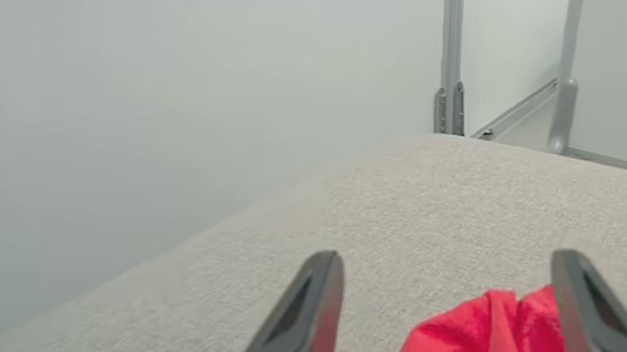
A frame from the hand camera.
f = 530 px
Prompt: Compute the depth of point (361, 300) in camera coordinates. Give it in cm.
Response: The z-distance from the camera to point (361, 300) is 33.5 centimeters.

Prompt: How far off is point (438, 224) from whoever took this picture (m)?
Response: The camera is separated from point (438, 224) by 0.434 meters.

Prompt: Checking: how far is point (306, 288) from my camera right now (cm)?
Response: The z-distance from the camera to point (306, 288) is 9.7 centimeters.

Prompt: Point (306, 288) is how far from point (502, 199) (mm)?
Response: Point (502, 199) and point (306, 288) are 421 millimeters apart.

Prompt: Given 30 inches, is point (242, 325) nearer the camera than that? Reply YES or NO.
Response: YES

